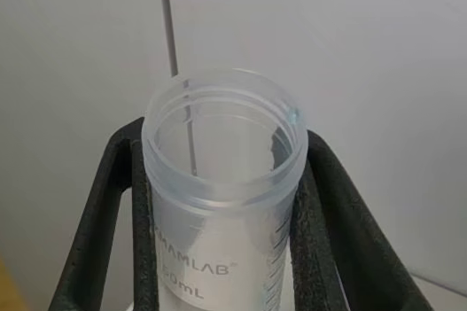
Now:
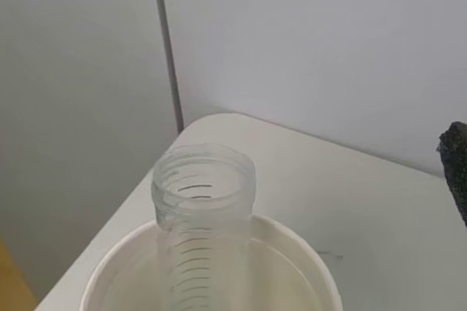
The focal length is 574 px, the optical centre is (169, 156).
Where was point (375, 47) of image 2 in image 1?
[358, 176]
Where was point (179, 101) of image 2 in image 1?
hidden
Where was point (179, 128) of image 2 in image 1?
hidden
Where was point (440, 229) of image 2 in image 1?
out of view
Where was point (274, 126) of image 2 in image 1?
hidden
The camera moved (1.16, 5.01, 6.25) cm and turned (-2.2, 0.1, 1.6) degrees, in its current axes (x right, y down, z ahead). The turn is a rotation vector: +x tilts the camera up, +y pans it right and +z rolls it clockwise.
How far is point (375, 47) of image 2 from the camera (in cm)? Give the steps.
In image 1: (358, 176)
Lens distortion: small
Without the rotation = (358, 176) rotated by (2.2, -0.1, -1.6) degrees = (357, 149)
Parallax in y = 149 - 47 = 102 px
Pixels from centre = 149 - 156 = -7 px
Depth = (focal length * move down - pixels from centre * move ahead) / parallax = (574 * 5.01 - (-7) * 6.25) / 102 = (2875.74 - (-43.75)) / 102 = 2919.49 / 102 = 28.6 cm
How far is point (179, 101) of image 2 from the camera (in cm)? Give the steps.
In image 1: hidden, so can't triangulate
Depth ≈ 41.6 cm
